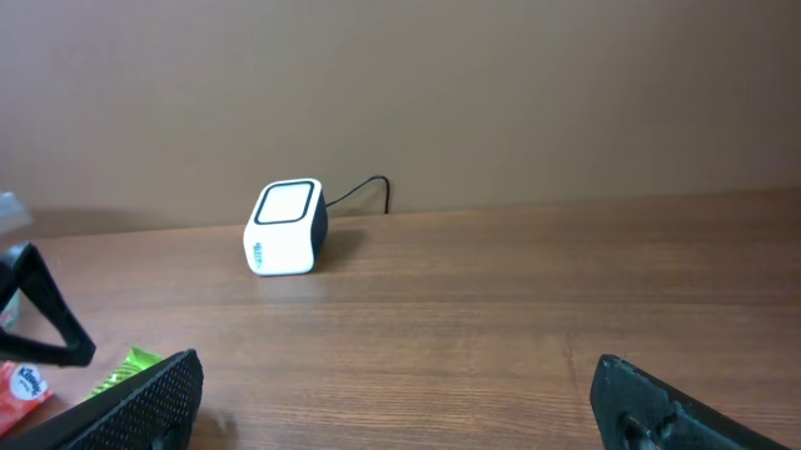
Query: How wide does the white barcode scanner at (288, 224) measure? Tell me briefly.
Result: My estimate is 10.3 centimetres.
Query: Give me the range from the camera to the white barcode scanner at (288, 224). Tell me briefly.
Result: Its depth is about 50.5 centimetres.
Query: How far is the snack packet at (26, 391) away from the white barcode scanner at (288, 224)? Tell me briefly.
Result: Roughly 28.3 centimetres in a straight line.
